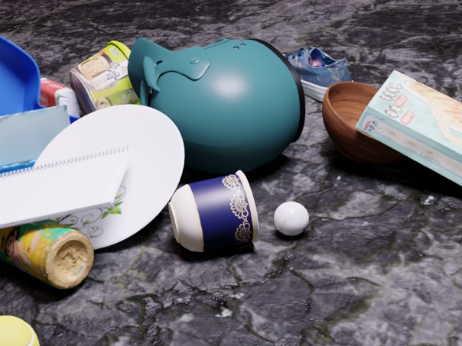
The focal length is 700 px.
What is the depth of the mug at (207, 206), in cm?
83.2
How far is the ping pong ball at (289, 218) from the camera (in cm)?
82.9
